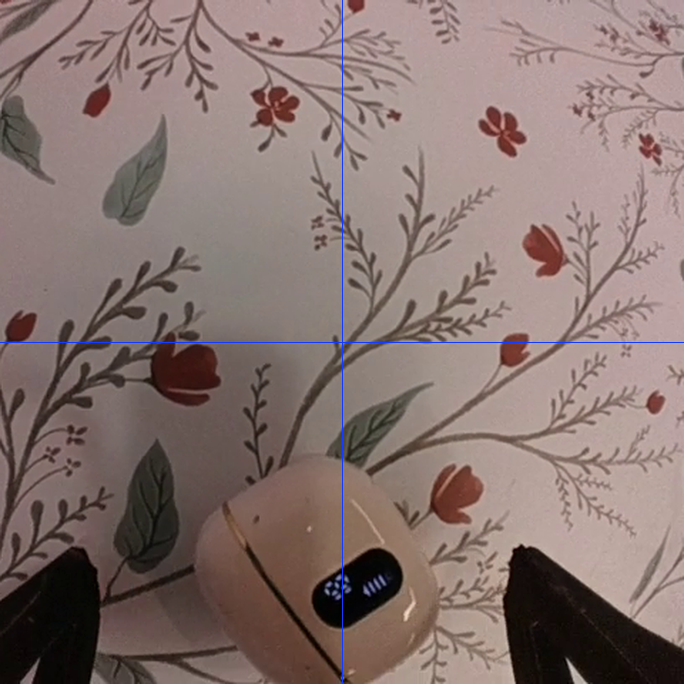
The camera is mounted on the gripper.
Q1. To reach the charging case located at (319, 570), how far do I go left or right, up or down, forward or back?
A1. right by 0.3 cm / up by 1.0 cm / back by 0.5 cm

